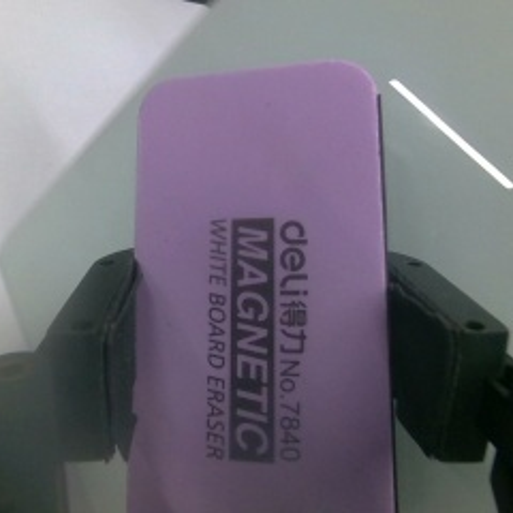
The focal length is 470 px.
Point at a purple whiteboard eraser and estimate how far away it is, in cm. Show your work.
Position in the image: (261, 439)
Opposite edges: (140, 287), (385, 287)
Apparent span = 385 − 140 = 245 px
True span ≈ 4.3 cm
Distance from the camera = focal length × true span / apparent span = 470 × 4.3 / 245 = 8.2 cm
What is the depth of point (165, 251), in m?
0.085
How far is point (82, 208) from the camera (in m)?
0.167
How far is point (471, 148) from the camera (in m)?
0.109
